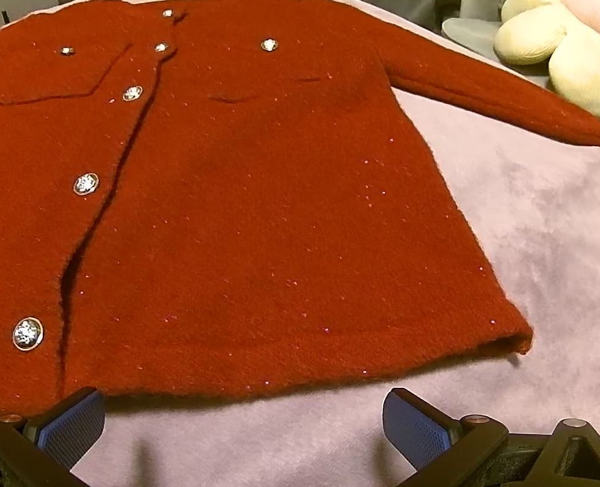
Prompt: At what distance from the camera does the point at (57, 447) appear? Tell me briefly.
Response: Relative to the camera, the point at (57, 447) sits at a depth of 87 millimeters.

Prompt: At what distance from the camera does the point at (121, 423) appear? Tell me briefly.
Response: Relative to the camera, the point at (121, 423) sits at a depth of 181 millimeters.

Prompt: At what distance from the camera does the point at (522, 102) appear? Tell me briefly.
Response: Relative to the camera, the point at (522, 102) sits at a depth of 418 millimeters.

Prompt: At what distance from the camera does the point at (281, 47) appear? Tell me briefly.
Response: Relative to the camera, the point at (281, 47) sits at a depth of 424 millimeters.

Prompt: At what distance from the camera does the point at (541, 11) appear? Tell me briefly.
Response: Relative to the camera, the point at (541, 11) sits at a depth of 688 millimeters.

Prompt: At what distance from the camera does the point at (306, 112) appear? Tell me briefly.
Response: Relative to the camera, the point at (306, 112) sits at a depth of 324 millimeters.

